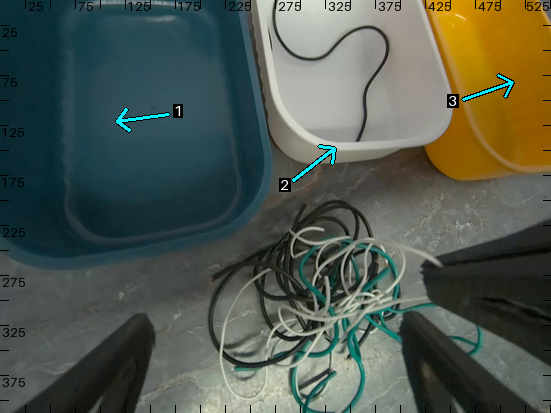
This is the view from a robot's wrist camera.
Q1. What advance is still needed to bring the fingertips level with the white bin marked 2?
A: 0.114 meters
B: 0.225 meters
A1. A: 0.114 meters

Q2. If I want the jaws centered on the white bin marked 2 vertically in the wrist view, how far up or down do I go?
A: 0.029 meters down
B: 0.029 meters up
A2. B: 0.029 meters up

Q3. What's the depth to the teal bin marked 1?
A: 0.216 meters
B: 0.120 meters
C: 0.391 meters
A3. A: 0.216 meters

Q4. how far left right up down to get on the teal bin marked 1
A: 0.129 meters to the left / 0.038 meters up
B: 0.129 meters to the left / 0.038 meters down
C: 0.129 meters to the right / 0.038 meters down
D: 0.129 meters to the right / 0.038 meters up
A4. A: 0.129 meters to the left / 0.038 meters up

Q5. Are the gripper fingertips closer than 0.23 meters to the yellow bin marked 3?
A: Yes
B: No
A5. B: No

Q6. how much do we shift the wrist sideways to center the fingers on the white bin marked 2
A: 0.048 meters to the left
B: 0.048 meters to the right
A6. B: 0.048 meters to the right

